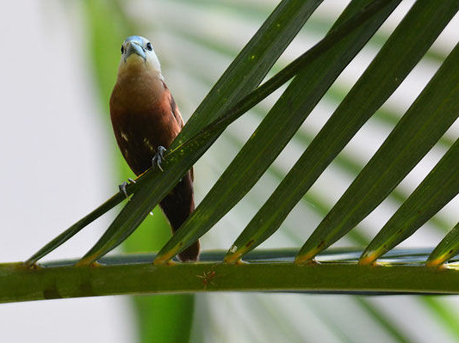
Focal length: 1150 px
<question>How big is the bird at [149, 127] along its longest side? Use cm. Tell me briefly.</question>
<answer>Lengthwise, the bird at [149, 127] comes in at around 10.0 cm.</answer>
